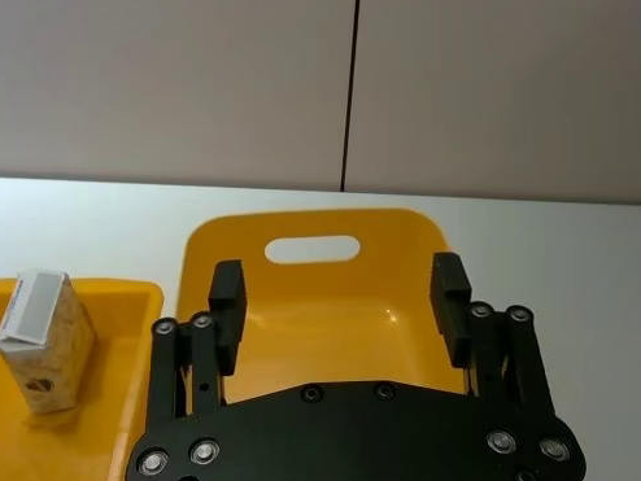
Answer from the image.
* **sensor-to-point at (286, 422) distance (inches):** 4.6
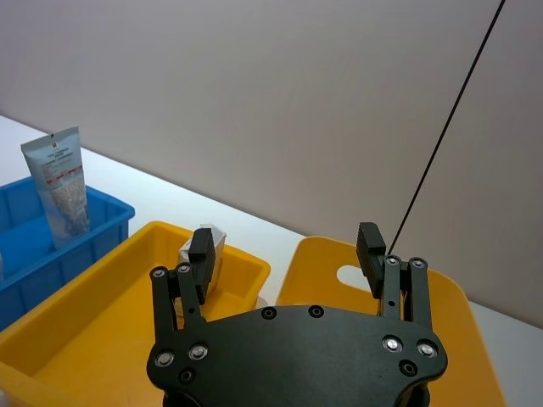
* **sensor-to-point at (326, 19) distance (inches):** 18.6
